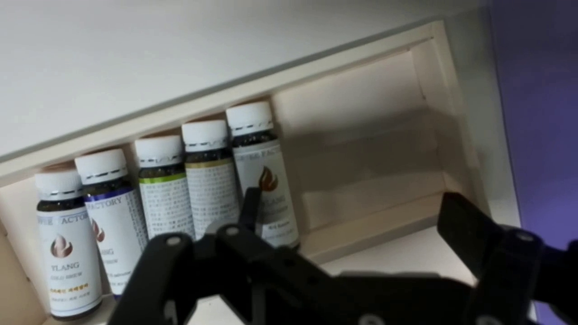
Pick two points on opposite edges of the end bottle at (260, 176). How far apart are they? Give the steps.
True size ≈ 2.4 cm
Edge pixels: (239, 181), (285, 172)
Size in pixels = sqrt((285 - 239)^2 + (181 - 172)^2) = 47 px
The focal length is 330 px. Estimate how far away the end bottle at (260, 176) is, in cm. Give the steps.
Depth = focal length * true size / size in pixels = 330 * 2.4 / 47 = 16.9 cm
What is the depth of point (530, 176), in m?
0.19
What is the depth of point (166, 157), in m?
0.17
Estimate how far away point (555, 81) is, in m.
0.18
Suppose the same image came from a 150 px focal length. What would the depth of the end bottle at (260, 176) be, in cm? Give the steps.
Depth = focal length * true size / size in pixels = 150 * 2.4 / 47 = 7.7 cm
